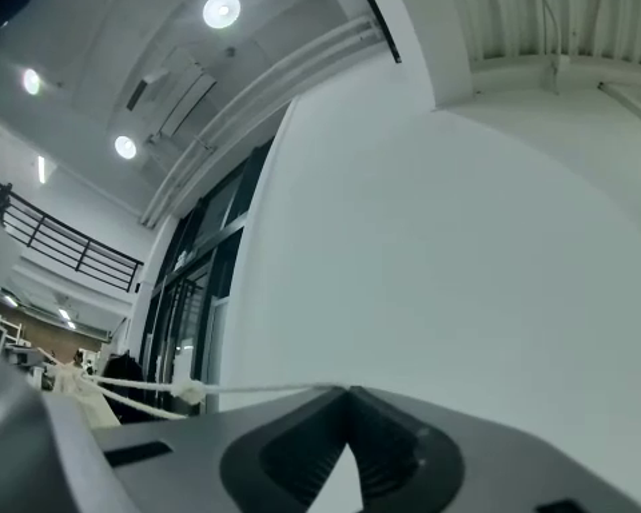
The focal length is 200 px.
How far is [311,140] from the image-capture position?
1322 millimetres

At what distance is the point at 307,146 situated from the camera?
4.290ft

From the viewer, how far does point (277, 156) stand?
155.0 cm

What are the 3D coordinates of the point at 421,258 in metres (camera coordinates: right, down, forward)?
(0.274, 0.000, 0.504)

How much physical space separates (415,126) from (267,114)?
2.888 metres

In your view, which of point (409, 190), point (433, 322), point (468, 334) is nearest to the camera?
point (468, 334)

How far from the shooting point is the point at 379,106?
1.091m

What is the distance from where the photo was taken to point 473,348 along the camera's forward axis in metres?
0.324

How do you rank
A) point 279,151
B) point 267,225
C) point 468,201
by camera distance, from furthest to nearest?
point 279,151 > point 267,225 > point 468,201

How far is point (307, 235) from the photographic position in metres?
0.832

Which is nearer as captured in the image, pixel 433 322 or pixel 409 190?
pixel 433 322

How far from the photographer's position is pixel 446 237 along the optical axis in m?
0.487

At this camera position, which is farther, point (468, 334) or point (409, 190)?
point (409, 190)

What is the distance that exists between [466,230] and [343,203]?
18.55 inches

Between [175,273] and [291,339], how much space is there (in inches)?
109.60

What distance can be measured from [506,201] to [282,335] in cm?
83.1

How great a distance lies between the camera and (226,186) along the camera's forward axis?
12.545 feet

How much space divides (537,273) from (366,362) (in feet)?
1.585

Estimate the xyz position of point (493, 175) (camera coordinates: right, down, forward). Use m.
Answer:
(0.525, -0.279, 0.479)

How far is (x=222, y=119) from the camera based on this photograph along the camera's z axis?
3027 millimetres

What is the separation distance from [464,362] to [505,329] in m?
0.120

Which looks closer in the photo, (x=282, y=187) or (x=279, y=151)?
(x=282, y=187)

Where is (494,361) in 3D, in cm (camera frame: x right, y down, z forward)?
(36.1, 21.0, 28.3)
